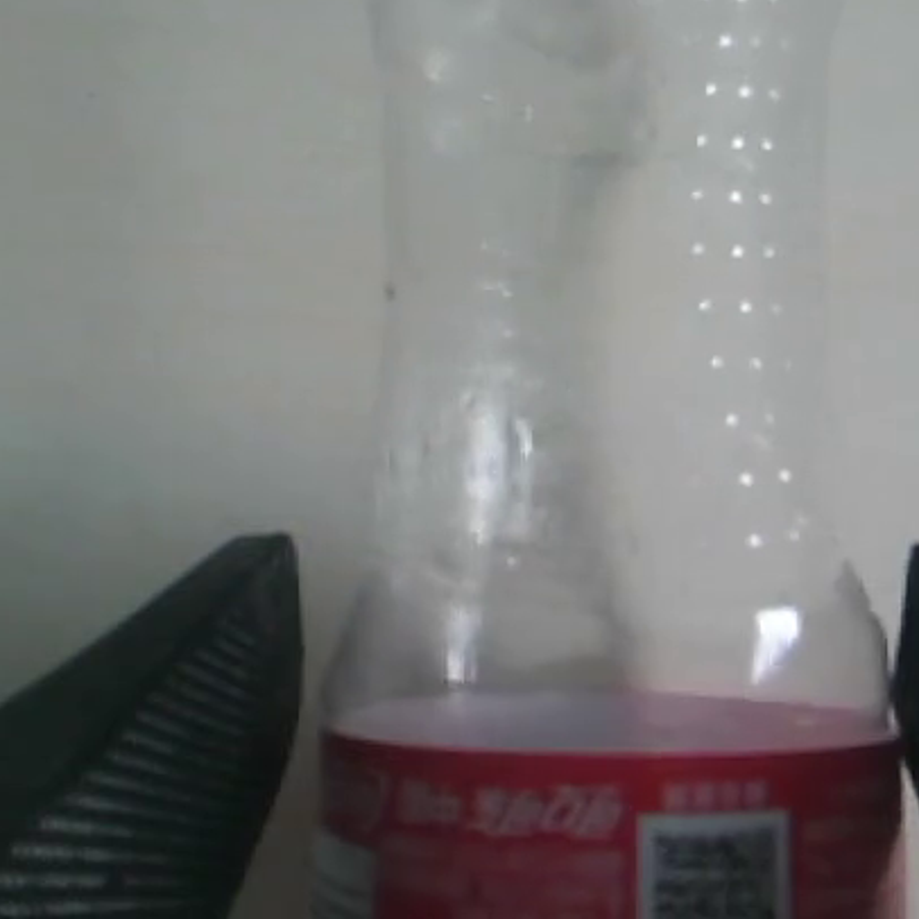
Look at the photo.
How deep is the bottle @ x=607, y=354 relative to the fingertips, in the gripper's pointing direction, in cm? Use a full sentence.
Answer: To be level with the bottle @ x=607, y=354, the gripper must still advance 5.5 centimeters.
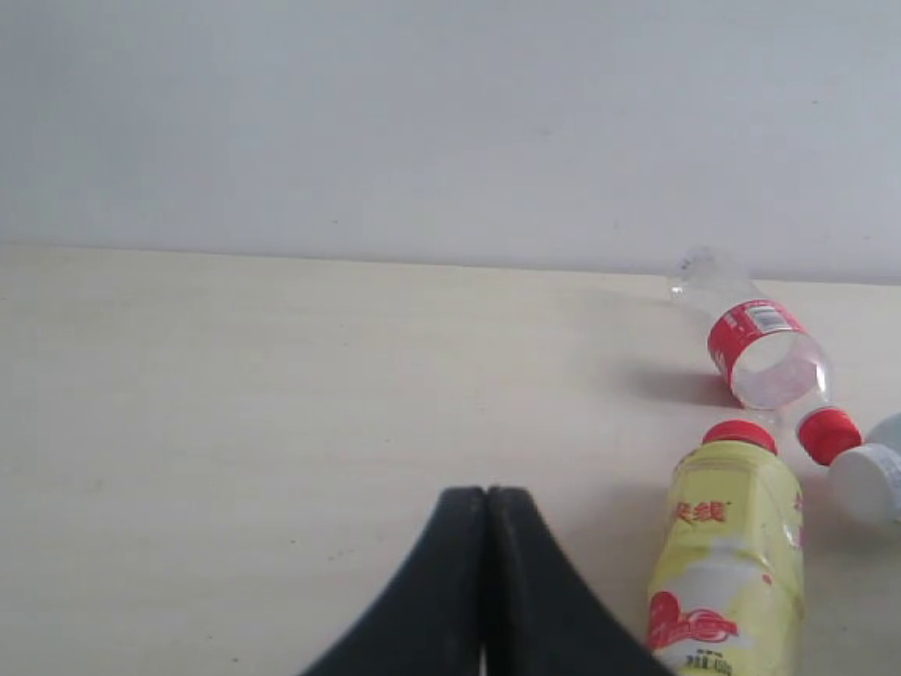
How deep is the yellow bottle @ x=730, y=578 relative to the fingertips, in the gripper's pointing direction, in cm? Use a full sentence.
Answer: To be level with the yellow bottle @ x=730, y=578, the gripper must still advance 15.5 centimeters.
